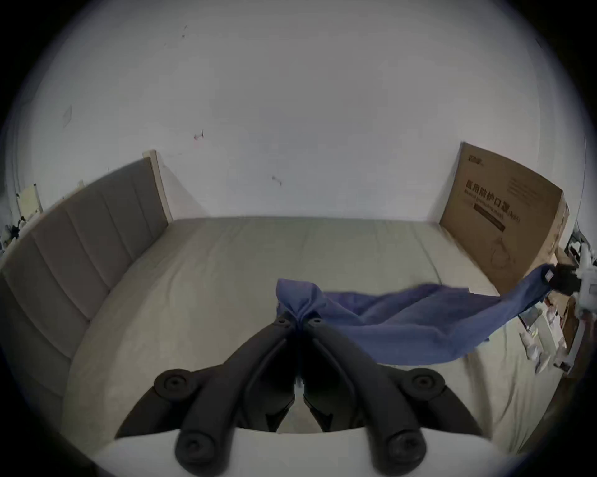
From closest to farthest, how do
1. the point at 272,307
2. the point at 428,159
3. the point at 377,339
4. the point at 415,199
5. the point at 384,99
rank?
the point at 377,339 → the point at 272,307 → the point at 384,99 → the point at 428,159 → the point at 415,199

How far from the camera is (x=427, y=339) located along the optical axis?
0.286 metres

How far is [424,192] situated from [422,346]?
731 millimetres

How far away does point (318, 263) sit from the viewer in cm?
55.4

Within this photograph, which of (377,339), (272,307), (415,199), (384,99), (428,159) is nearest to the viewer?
(377,339)

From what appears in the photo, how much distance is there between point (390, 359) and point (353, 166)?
2.195ft

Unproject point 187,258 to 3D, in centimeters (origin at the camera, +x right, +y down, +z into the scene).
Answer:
(-40.9, 7.0, 57.0)

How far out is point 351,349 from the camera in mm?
67

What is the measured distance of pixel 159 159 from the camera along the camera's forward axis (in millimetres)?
605

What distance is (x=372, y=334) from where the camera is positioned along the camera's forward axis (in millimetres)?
314

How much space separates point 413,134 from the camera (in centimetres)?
56.6

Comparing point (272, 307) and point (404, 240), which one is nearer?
point (272, 307)

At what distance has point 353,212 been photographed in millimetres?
778

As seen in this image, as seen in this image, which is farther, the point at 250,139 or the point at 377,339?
the point at 250,139

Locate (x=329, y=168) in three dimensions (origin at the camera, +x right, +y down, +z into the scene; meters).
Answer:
(0.123, -0.285, 0.670)

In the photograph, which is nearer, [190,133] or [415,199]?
[190,133]

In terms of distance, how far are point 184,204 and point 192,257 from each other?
34.1cm

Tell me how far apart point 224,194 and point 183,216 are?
27.4 centimetres

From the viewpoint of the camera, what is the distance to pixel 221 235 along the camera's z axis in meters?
0.698

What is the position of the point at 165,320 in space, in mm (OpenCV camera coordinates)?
(-353, 214, 349)

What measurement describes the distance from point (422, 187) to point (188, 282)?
104.3 cm

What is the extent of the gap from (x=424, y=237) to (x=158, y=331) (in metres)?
1.040

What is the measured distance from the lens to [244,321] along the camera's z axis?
0.376 m
